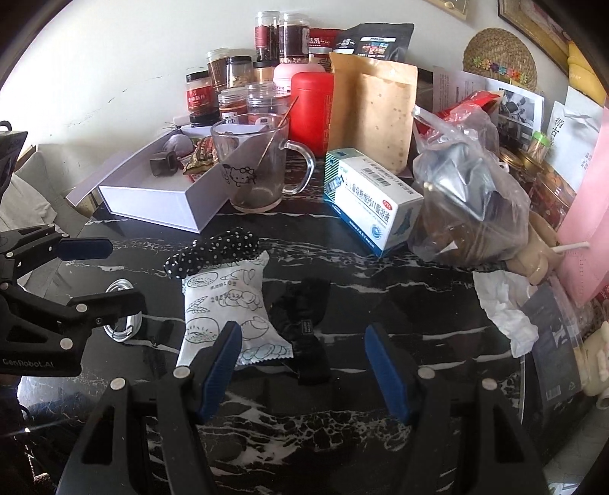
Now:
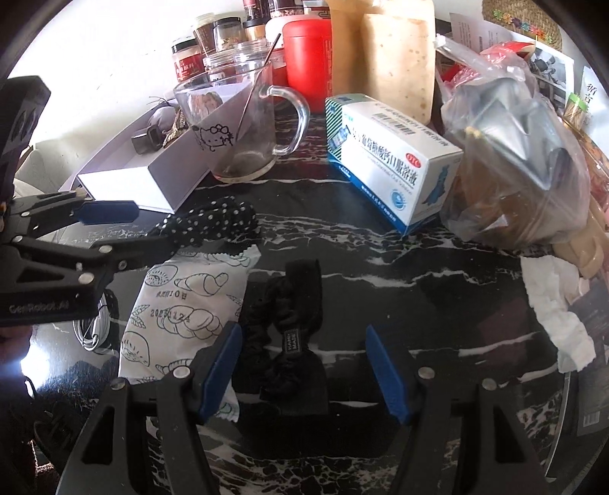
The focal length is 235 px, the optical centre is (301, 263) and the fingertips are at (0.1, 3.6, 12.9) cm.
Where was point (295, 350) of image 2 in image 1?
[309, 332]
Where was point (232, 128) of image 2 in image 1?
[256, 170]
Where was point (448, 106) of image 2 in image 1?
[417, 161]
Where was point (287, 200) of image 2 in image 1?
[293, 229]
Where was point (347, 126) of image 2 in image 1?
[342, 176]
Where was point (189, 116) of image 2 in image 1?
[220, 155]
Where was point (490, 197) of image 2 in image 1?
[442, 229]
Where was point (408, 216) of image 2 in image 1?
[383, 243]
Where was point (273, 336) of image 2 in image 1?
[292, 322]
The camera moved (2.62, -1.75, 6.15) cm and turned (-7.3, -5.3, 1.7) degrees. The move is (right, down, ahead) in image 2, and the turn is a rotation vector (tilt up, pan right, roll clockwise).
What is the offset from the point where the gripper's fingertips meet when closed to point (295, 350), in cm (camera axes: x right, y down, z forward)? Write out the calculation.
Match in image 1: (309, 332)
Lens distortion: small
Without the rotation = (309, 332) rotated by (7.3, 5.3, -1.7) degrees = (332, 300)
Disparity in y = 300 - 350 = -50 px
Pixels from centre = 300 - 263 = 37 px
Depth = (focal length * move down - pixels from centre * move ahead) / disparity = (235 * (-1.75) - 37 * 6.15) / (-50) = (-411.25 - 227.55) / (-50) = -638.8 / (-50) = 12.8 cm
Right of the camera ≈ -0.4 cm
Down from the camera ≈ 5.0 cm
From the fingertips = (right, down, depth) - fingertips = (-0.4, 5.0, 12.8) - (0.1, 3.6, 12.9) = (-0.5, 1.4, -0.1) cm
Between the fingers? maybe
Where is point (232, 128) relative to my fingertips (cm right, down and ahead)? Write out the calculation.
Match in image 1: (256, 170)
Lens distortion: too large to triangulate
Estimated depth ≈ 16.1 cm
Right of the camera ≈ -5.6 cm
Down from the camera ≈ -10.9 cm
From the fingertips = (right, down, depth) - fingertips = (-5.6, -10.9, 16.1) - (0.1, 3.6, 12.9) = (-5.7, -14.5, 3.2) cm
Between the fingers? no
